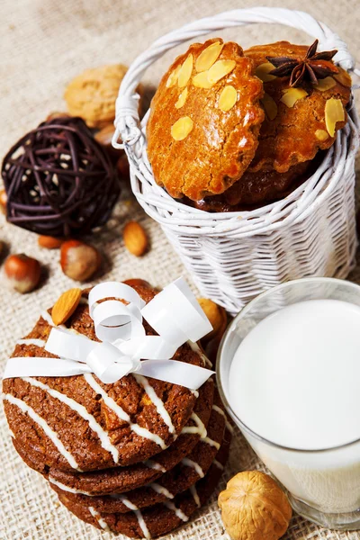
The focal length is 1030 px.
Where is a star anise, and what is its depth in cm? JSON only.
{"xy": [305, 66], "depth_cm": 43.4}
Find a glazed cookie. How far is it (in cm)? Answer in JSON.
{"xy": [135, 471], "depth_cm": 44.3}
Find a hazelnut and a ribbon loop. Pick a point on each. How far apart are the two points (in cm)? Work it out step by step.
Hazelnut: pixel (213, 317), depth ~ 50.6 cm
Ribbon loop: pixel (127, 337), depth ~ 46.5 cm
Gap in the image plane ~ 4.1 cm
Depth gap = 50.6 - 46.5 = 4.1 cm
Straight-line distance = sqrt(gap in the image plane**2 + depth gap**2) = sqrt(4.1**2 + 4.1**2) = 5.8 cm
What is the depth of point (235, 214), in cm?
44.2
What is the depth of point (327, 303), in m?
0.440
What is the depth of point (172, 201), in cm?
45.8
